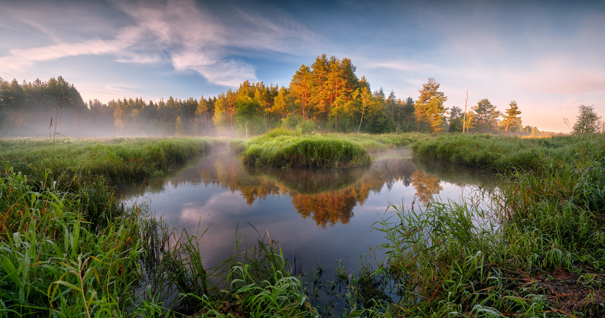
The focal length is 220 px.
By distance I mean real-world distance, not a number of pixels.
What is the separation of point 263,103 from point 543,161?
44880 millimetres

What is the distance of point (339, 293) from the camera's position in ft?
8.32

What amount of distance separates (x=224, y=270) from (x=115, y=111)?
82194mm

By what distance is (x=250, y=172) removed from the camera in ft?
34.4

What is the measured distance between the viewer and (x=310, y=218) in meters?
4.85

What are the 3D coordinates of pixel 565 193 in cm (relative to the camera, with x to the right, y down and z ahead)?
(418, 54, 343)

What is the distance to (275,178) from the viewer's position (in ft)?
30.0

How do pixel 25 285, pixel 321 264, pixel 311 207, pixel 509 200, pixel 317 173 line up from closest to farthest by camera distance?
pixel 25 285
pixel 321 264
pixel 509 200
pixel 311 207
pixel 317 173

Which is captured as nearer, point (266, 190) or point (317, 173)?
point (266, 190)

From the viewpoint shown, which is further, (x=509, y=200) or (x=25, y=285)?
(x=509, y=200)

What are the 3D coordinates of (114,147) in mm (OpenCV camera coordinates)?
(-8425, -496, 9672)

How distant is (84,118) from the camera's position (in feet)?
159

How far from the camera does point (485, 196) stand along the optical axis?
5.48 metres

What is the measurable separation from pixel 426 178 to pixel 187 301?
8947 mm

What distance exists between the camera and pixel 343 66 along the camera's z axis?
35719 mm

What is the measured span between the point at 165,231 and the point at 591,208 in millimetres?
6569

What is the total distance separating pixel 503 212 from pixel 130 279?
5.86 m

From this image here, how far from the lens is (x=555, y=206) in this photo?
3.07 meters

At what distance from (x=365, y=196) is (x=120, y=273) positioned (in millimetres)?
5550

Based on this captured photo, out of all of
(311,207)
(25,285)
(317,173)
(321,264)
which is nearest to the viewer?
(25,285)

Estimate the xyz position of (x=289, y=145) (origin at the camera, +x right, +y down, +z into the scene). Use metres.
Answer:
(-0.68, -0.72, 11.44)

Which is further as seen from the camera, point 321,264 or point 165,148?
point 165,148

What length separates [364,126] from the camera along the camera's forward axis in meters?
37.6
